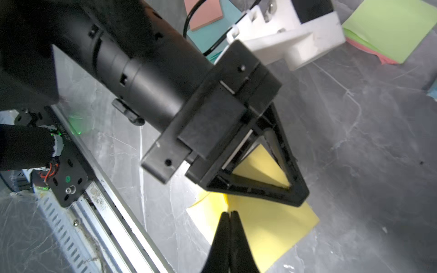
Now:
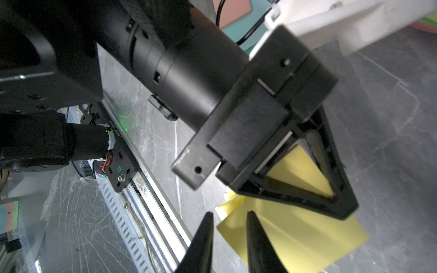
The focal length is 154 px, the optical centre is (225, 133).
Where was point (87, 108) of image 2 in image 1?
[24, 105]
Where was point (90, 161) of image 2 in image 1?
[27, 171]
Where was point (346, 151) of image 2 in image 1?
[307, 151]
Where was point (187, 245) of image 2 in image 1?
[153, 260]
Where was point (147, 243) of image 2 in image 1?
[103, 264]
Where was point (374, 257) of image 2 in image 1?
[331, 247]
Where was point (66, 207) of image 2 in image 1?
out of view
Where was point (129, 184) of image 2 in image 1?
[81, 197]
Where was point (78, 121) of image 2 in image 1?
[11, 122]
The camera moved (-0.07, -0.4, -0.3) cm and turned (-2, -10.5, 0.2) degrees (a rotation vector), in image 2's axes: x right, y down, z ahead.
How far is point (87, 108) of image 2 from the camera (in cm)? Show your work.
Same point in image 1: (24, 105)
Lens distortion: small
With the camera's turn undone = (24, 105) rotated by (2, 10.5, -0.2) degrees = (85, 106)
Parallax in x = 85 - 87 = -2 px, too small to triangulate
Estimated depth ≈ 35.0 cm
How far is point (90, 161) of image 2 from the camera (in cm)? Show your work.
Same point in image 1: (27, 171)
Lens distortion: small
With the camera's turn undone = (27, 171) rotated by (2, 10.5, -0.2) degrees = (89, 160)
Parallax in x = 89 - 90 = -1 px, too small to triangulate
Estimated depth ≈ 32.2 cm
